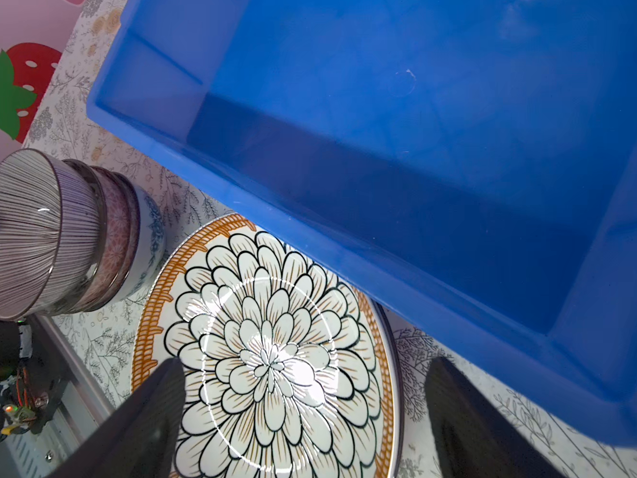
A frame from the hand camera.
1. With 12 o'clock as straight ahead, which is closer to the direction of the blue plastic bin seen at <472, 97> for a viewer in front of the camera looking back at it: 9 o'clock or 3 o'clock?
9 o'clock.
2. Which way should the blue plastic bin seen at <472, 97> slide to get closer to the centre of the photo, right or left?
Left.
